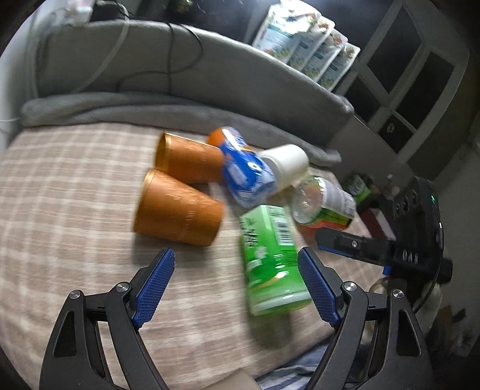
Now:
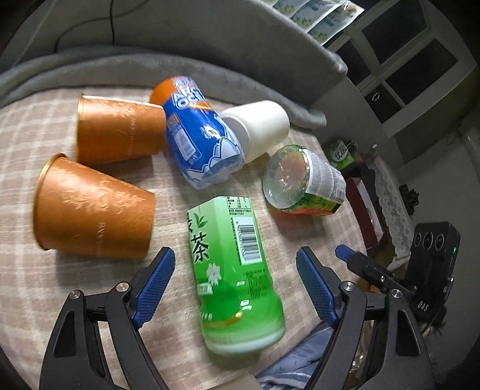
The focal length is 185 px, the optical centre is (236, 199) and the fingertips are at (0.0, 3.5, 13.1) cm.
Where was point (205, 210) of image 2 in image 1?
[254, 214]
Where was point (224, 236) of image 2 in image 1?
[268, 228]
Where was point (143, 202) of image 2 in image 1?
[217, 203]
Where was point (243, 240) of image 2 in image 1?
[280, 231]
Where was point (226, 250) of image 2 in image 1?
[269, 237]
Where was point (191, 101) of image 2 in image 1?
[238, 145]
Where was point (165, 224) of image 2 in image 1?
[222, 230]
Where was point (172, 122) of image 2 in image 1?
[226, 159]
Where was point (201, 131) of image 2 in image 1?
[247, 165]
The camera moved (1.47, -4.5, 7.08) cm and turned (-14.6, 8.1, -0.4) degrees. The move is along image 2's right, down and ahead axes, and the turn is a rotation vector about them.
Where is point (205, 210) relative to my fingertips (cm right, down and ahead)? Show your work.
Match in image 1: (254, 214)
Lens distortion: small
Without the rotation = (254, 214) rotated by (14.6, -8.1, 0.4) degrees = (228, 166)
Disparity in y = 166 - 210 = -44 px
Pixels from centre = 166 - 199 = -33 px
Depth = (focal length × move down - pixels from centre × move ahead) / disparity = (185 × (-4.5) - (-33) × 7.08) / (-44) = (-832.5 - (-233.64)) / (-44) = -598.86 / (-44) = 13.6 cm
Right of the camera = (x - centre x) × depth / focal length = (205 - 236) × 13.6 / 185 = -2.3 cm
Down from the camera = (y - centre y) × depth / focal length = (210 - 199) × 13.6 / 185 = 0.8 cm
Offset = (right, down, depth) - fingertips = (-2.3, 0.8, 13.6) - (0.0, 3.5, 13.1) = (-2.3, -2.7, 0.5) cm
Between the fingers? no
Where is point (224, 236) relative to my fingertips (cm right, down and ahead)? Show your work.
Match in image 1: (268, 228)
Lens distortion: small
Without the rotation = (268, 228) rotated by (14.6, -8.1, 0.4) degrees = (241, 181)
Disparity in y = 181 - 236 = -55 px
Pixels from centre = 181 - 199 = -18 px
Depth = (focal length × move down - pixels from centre × move ahead) / disparity = (185 × (-4.5) - (-18) × 7.08) / (-55) = (-832.5 - (-127.44)) / (-55) = -705.06 / (-55) = 12.8 cm
Right of the camera = (x - centre x) × depth / focal length = (224 - 236) × 12.8 / 185 = -0.8 cm
Down from the camera = (y - centre y) × depth / focal length = (236 - 199) × 12.8 / 185 = 2.6 cm
Offset = (right, down, depth) - fingertips = (-0.8, 2.6, 12.8) - (0.0, 3.5, 13.1) = (-0.8, -0.9, -0.3) cm
Between the fingers? yes
